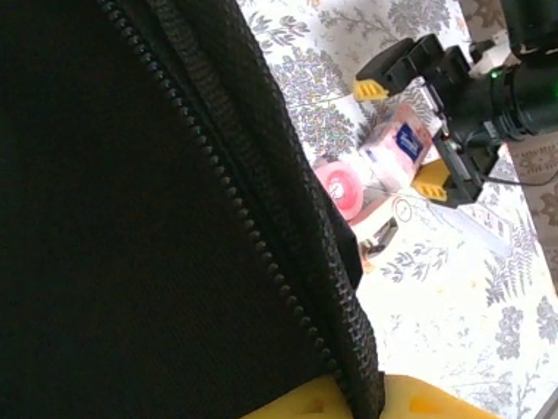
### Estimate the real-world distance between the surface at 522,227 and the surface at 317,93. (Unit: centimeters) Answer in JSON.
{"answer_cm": 33.9}

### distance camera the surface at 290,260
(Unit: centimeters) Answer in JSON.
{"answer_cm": 7.4}

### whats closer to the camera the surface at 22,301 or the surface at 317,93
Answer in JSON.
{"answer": "surface at 22,301"}

